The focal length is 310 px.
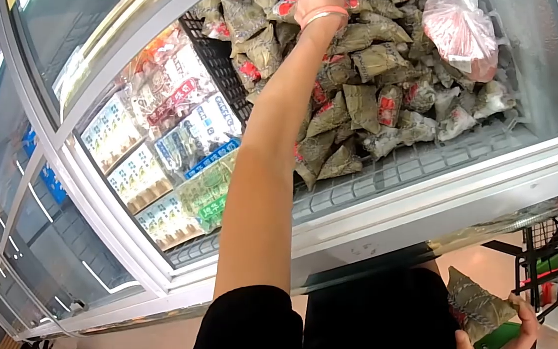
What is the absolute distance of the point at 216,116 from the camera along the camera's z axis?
0.639 metres

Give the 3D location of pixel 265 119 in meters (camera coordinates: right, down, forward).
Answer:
(-0.014, -0.053, 0.298)

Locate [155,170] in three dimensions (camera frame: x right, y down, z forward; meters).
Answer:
(-0.316, -0.018, 0.740)

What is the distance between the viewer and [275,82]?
0.323 metres

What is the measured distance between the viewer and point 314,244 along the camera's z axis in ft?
1.119

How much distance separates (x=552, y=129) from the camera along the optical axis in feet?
1.083

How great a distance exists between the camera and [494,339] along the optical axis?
280 mm

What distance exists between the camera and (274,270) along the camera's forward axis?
9.01 inches

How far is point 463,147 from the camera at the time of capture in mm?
476

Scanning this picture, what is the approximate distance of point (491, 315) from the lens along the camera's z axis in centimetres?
24.3

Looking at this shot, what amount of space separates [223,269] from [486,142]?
1.594ft

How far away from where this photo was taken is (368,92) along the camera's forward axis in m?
0.548

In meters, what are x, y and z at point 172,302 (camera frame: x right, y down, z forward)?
(-0.188, 0.201, 0.464)
